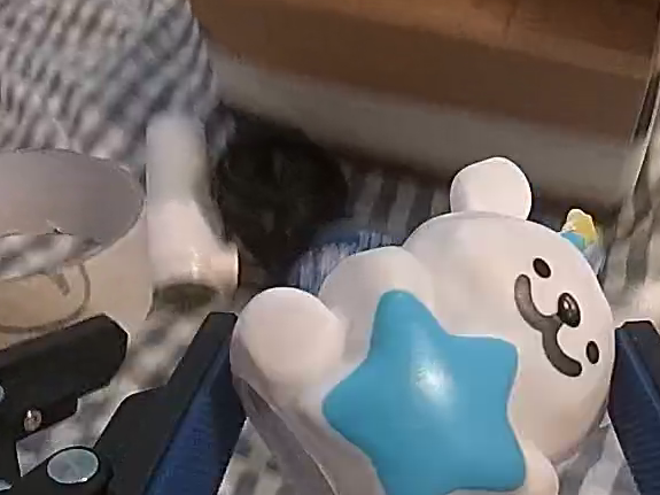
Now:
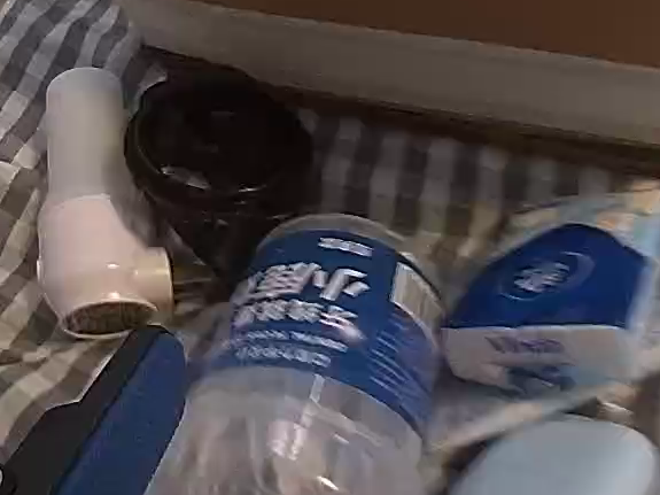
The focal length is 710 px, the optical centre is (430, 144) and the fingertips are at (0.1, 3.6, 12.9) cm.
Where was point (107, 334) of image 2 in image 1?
[187, 305]
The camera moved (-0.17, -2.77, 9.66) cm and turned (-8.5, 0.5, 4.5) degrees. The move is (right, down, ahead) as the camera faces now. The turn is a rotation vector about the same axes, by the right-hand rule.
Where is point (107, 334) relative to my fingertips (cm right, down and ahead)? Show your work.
Same point in image 1: (187, 305)
Lens distortion: large, but it mostly cancels out here
Corrected for the turn = (187, 305) rotated by (8.5, -0.5, -4.5) degrees = (195, 216)
Parallax in y = 216 - 334 = -118 px
Pixels from centre = 216 - 144 = 72 px
Depth = (focal length * move down - pixels from centre * move ahead) / parallax = (710 * (-2.77) - 72 * 9.66) / (-118) = (-1966.7 - 695.52) / (-118) = -2662.22 / (-118) = 22.6 cm
Right of the camera ≈ -11.4 cm
Down from the camera ≈ 6.7 cm
From the fingertips = (right, down, depth) - fingertips = (-11.4, 6.7, 22.6) - (0.1, 3.6, 12.9) = (-11.5, 3.1, 9.7) cm
Would the fingertips close on that exact spot? no
